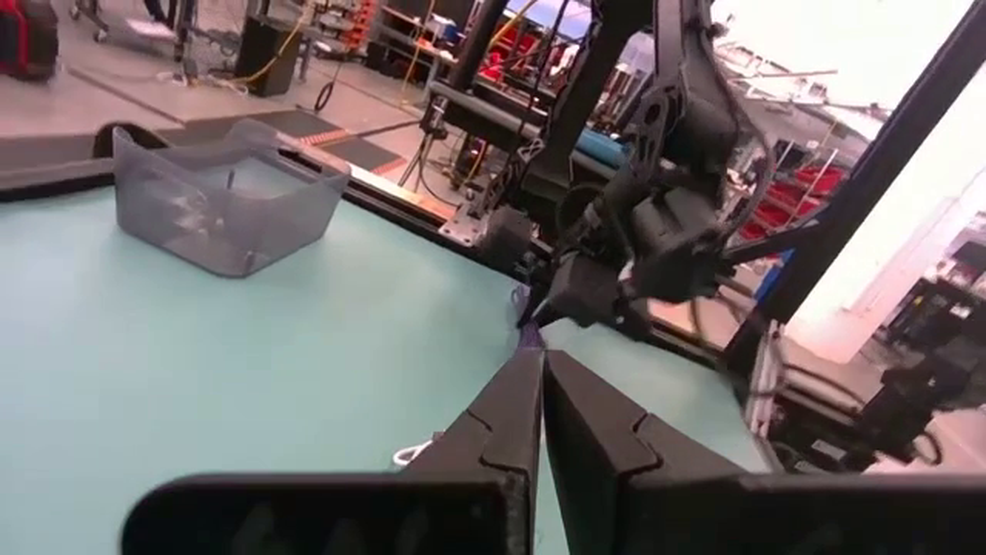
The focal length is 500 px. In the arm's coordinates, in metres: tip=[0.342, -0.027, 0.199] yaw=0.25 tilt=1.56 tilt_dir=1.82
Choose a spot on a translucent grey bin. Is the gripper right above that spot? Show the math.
Translucent grey bin: pixel (224, 202)
Going straight down, the gripper lands: below the image
Offset right in the image ~ -0.215 m
Offset up in the image ~ 0.329 m
Image right, in the arm's axes = (cos(yaw), sin(yaw)) = (cos(0.25), sin(0.25)) = (0.969, 0.247)
Image up, in the arm's axes = (-sin(yaw), cos(yaw)) = (-0.247, 0.969)
Move = offset right * image right + offset up * image up = -0.215 * (0.969, 0.247) + 0.329 * (-0.247, 0.969) = (-0.290, 0.266) m
New position = tip + move = (0.342, -0.027) + (-0.290, 0.266) = (0.052, 0.239) m
Distance to move = sqrt((-0.290)**2 + 0.266**2) = 0.394 m
Lined up (within 0.02 m)? 0.394 >= 0.02, so no
